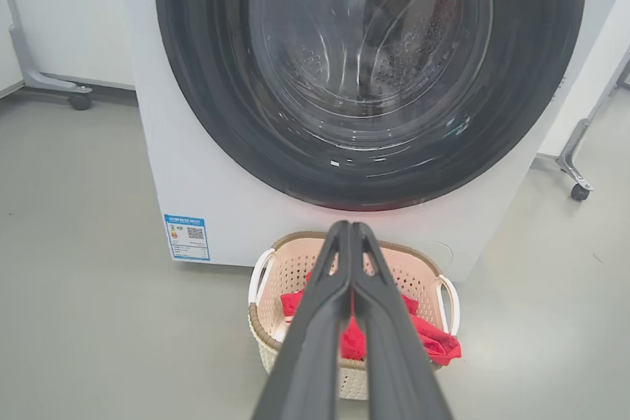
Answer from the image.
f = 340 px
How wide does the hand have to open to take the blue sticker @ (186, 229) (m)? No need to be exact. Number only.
0.06
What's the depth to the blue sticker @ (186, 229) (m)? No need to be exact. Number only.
0.56
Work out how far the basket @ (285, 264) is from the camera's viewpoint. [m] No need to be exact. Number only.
0.53
